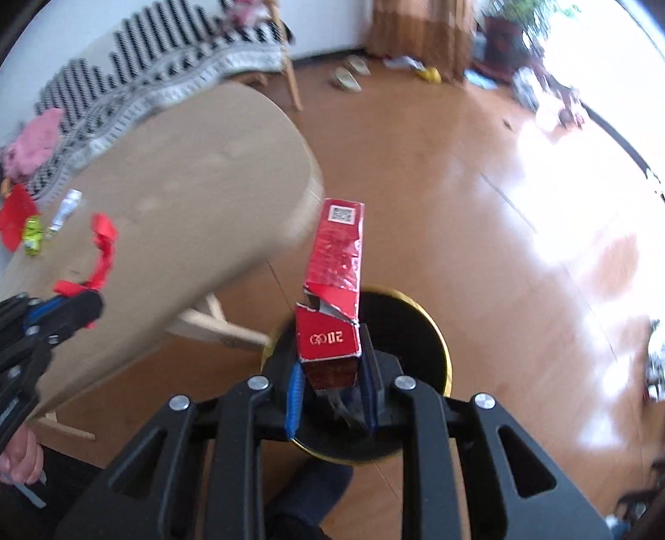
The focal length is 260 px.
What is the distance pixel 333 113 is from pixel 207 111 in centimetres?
91.3

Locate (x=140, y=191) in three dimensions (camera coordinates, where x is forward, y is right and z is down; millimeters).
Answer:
(248, -239, -98)

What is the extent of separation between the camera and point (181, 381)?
55.1 centimetres

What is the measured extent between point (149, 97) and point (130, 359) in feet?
3.527

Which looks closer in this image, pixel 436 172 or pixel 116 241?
pixel 116 241

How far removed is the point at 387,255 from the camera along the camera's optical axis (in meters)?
0.678

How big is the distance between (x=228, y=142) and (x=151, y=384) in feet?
2.202

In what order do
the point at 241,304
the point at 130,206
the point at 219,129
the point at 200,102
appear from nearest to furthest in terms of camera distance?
the point at 130,206, the point at 219,129, the point at 200,102, the point at 241,304

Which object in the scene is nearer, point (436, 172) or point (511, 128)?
point (436, 172)

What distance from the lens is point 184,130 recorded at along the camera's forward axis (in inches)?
12.19

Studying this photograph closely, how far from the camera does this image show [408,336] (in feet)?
1.290

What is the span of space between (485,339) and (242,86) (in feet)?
2.479

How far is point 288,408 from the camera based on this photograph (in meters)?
0.069

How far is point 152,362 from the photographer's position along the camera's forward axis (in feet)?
1.897

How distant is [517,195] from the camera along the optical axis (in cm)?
75.0

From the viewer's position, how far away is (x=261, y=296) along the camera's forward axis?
658 mm

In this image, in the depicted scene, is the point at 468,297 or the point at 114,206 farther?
the point at 468,297

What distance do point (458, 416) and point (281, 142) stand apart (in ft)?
0.893

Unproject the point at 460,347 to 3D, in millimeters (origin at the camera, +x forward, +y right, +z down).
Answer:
(538, 301, 181)

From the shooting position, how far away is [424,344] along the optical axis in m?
0.358

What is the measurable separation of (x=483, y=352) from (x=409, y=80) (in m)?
1.597

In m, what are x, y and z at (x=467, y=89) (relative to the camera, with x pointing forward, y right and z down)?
(1.219, 0.879, -1.178)

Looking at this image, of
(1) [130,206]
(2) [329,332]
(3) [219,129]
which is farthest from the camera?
(3) [219,129]
